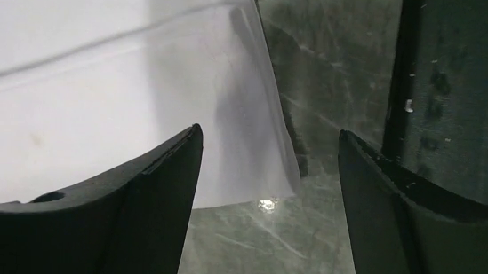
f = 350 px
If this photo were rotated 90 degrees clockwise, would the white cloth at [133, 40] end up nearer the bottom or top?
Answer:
Top
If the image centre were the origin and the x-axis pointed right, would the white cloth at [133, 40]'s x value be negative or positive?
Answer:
Negative
